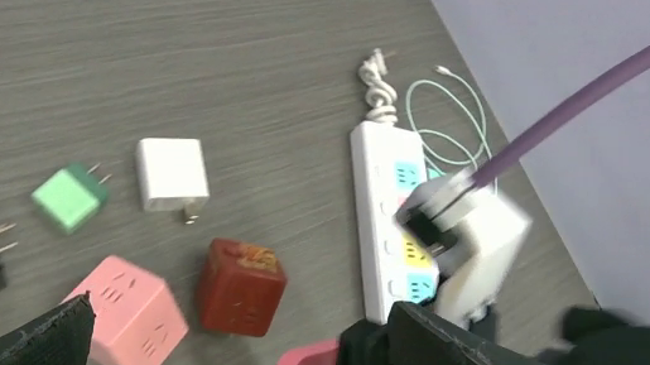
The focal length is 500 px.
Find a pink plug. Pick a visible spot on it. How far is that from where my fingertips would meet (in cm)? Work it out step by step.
Where the fingertips would meet: at (245, 311), depth ≈ 14.9 cm
Pink plug: at (141, 326), depth ≈ 33.2 cm
Ahead = object depth - fingertip depth = 33.2 - 14.9 = 18.3 cm
Right of the fingertips ≈ -7.3 cm
Down from the fingertips ≈ 3.3 cm
Distance = √(ahead² + right² + down²) = √(18.3² + (-7.3)² + 3.3²) = 20.0 cm
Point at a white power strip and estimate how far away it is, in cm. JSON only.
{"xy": [388, 152], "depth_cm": 52.9}
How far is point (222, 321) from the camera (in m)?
0.384
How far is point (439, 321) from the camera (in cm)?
12.6
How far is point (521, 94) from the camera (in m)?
0.691
